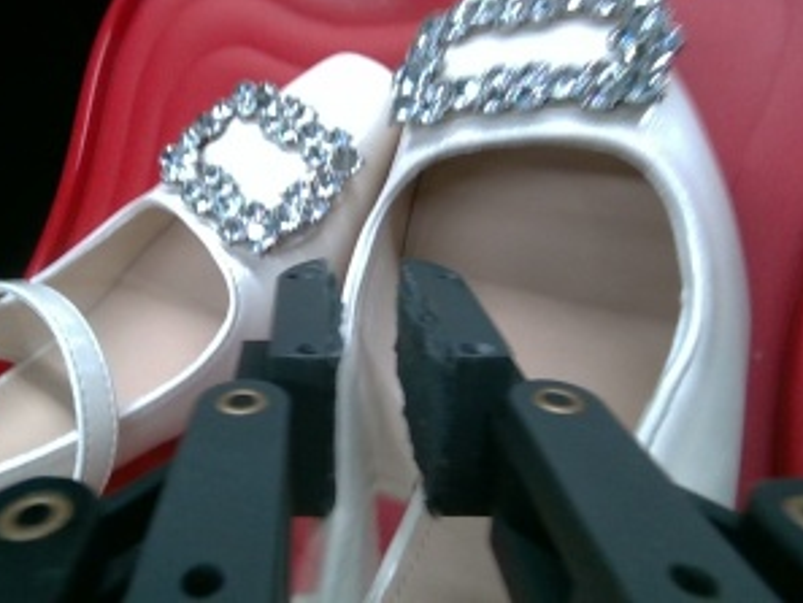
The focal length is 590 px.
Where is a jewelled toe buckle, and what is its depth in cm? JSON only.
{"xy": [252, 223], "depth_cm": 14.8}
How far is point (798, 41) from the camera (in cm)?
13.6
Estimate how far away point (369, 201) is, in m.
0.148
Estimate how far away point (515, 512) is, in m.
0.072
